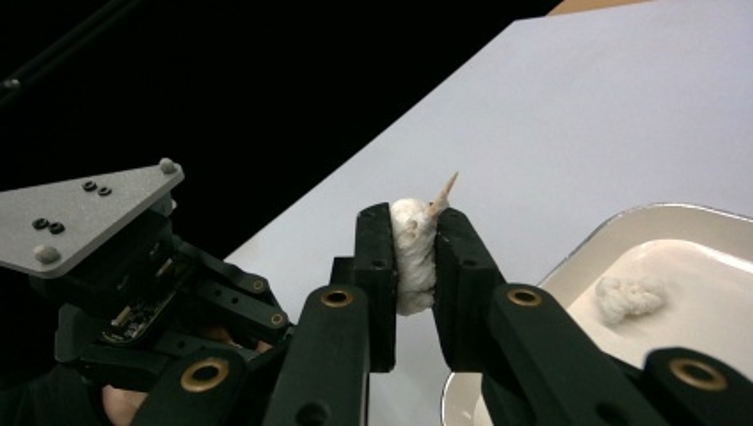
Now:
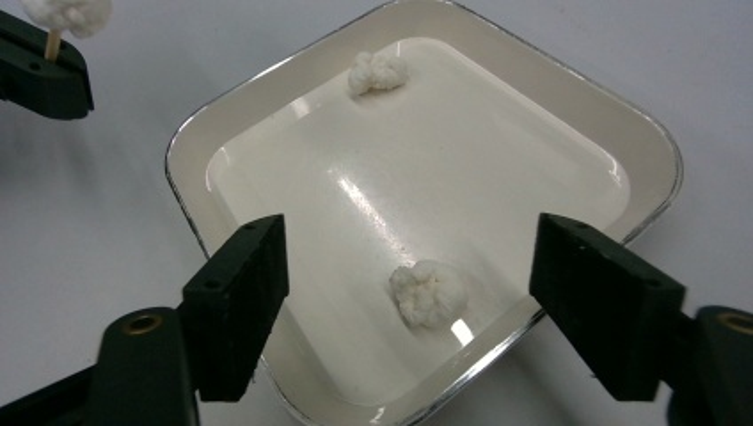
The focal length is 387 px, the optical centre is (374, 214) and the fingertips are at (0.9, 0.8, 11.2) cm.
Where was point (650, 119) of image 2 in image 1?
out of view
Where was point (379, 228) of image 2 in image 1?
out of view
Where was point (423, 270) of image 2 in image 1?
out of view
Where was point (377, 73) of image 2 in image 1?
[634, 301]
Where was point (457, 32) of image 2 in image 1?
[709, 233]
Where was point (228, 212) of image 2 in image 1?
out of view
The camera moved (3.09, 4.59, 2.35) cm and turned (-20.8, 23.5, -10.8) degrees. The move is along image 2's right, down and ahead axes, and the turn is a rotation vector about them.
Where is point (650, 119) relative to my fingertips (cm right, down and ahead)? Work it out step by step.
Match in image 1: out of view, so can't triangulate
Depth by eye: about 12.9 cm
Right of the camera = (x - centre x) * depth / focal length = (650 - 374) * 12.9 / 387 = 9.2 cm
Down from the camera = (y - centre y) * depth / focal length = (119 - 214) * 12.9 / 387 = -3.2 cm
From the fingertips = (right, down, depth) - fingertips = (9.2, -3.2, 12.9) - (0.9, 0.8, 11.2) = (8.3, -4.0, 1.7) cm
If I closed now, would that point be between the fingertips? no
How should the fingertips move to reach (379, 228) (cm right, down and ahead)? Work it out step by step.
Match in image 1: out of view, so can't triangulate
Depth by eye: about 14.2 cm
Right of the camera = (x - centre x) * depth / focal length = (379 - 374) * 14.2 / 387 = 0.2 cm
Down from the camera = (y - centre y) * depth / focal length = (228 - 214) * 14.2 / 387 = 0.5 cm
From the fingertips = (right, down, depth) - fingertips = (0.2, 0.5, 14.2) - (0.9, 0.8, 11.2) = (-0.7, -0.3, 3.0) cm
If I closed now, would that point be between the fingertips? no
